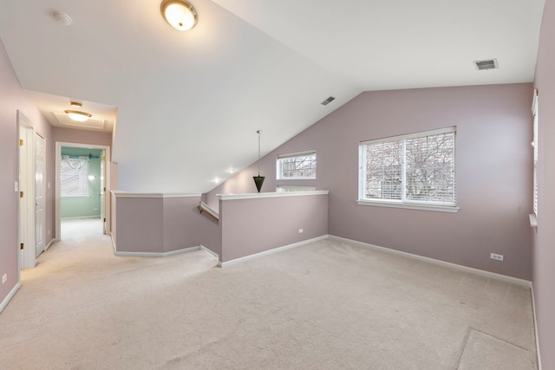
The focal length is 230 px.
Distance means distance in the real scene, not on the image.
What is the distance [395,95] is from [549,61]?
287cm

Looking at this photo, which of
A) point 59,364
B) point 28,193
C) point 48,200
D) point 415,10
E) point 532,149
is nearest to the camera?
point 59,364

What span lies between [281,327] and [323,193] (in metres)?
3.38

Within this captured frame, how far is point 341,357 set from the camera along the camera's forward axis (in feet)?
5.57

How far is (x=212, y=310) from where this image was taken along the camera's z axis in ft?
7.53

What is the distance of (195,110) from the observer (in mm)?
3902

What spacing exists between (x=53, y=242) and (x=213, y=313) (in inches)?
187

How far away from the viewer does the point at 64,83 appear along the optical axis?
9.70 feet

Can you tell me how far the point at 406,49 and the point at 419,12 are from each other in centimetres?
70

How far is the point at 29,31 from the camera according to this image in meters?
2.31

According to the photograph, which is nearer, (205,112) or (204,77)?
(204,77)

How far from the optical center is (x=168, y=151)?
4836 mm

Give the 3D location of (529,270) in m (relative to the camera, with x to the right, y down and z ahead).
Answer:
(3.16, 1.08, 2.90)

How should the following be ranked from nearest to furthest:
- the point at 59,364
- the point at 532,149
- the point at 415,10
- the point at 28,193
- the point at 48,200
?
the point at 59,364 → the point at 415,10 → the point at 532,149 → the point at 28,193 → the point at 48,200

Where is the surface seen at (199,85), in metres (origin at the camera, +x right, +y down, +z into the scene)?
(-1.16, -1.47, 3.40)

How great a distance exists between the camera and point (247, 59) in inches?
123

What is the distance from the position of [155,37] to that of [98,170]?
7.45 m

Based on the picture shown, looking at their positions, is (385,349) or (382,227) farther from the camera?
(382,227)

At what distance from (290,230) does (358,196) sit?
1551mm

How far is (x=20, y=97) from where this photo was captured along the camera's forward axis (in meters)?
2.92

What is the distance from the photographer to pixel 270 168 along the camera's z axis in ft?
21.2

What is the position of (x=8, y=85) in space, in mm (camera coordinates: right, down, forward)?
(-2935, -1087, 2516)

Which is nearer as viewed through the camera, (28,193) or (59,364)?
(59,364)
